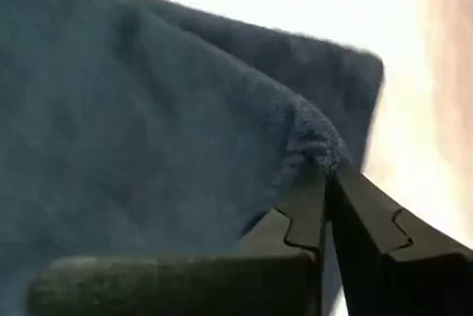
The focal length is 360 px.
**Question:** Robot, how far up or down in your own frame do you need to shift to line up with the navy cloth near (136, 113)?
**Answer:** 0.8cm up in the tool frame.

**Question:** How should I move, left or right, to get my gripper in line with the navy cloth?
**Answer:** I'm going with left.

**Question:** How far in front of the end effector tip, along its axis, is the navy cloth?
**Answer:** Close to 3.3cm.

